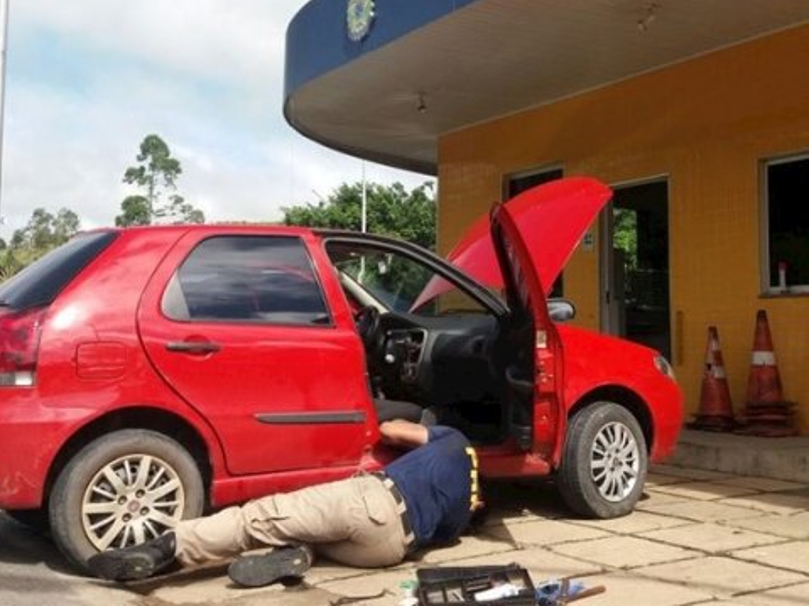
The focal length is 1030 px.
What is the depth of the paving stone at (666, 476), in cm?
733.4
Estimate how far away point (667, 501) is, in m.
6.562
